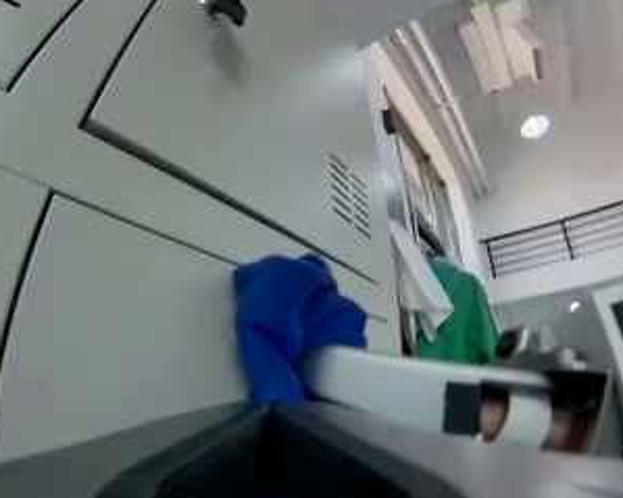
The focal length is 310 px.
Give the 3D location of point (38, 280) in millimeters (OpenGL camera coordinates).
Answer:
(-83, -10, -75)

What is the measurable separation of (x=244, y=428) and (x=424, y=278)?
915 millimetres

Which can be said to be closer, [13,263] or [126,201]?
[13,263]

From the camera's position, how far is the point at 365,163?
0.332 metres

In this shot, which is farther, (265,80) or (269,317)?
(265,80)

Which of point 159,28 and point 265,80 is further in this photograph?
point 265,80

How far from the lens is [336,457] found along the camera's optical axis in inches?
2.94

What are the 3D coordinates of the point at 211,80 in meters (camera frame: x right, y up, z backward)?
(-0.056, 0.099, -0.163)

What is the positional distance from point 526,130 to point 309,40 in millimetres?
6355

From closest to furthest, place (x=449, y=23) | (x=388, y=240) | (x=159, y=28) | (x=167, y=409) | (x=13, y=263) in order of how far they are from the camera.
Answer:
(x=13, y=263), (x=167, y=409), (x=159, y=28), (x=388, y=240), (x=449, y=23)

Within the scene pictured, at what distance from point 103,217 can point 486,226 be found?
7.114 m

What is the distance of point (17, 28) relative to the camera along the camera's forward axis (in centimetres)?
7.6

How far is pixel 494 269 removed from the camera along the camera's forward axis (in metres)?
5.892

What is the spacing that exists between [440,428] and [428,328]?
0.905 metres

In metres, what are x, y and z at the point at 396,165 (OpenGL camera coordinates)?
(0.612, 0.586, -2.196)

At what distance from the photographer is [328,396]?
123 mm

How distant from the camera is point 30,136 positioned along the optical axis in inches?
3.09

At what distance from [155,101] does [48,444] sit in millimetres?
145

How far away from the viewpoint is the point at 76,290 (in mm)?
84

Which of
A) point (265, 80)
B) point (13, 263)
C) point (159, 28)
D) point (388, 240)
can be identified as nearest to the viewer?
point (13, 263)

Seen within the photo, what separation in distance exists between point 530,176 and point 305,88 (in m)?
7.071

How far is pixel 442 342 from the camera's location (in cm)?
93.4

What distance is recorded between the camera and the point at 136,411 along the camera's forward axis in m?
0.091
